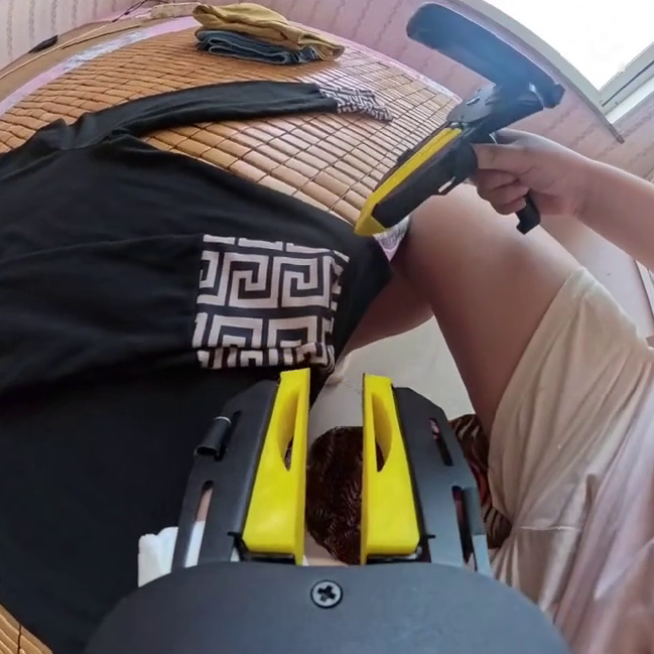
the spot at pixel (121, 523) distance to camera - 4.9 in
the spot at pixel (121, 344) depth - 6.5 in
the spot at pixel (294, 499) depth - 2.5 in
